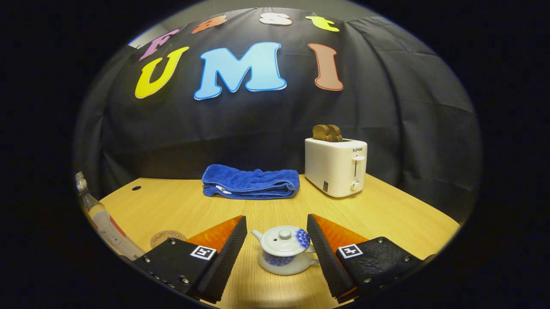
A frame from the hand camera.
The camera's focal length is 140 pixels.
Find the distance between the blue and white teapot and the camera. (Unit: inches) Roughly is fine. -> 4 in.
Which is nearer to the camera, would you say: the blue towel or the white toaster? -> The white toaster.
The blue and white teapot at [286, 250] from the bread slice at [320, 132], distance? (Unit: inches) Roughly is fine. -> 15 in.
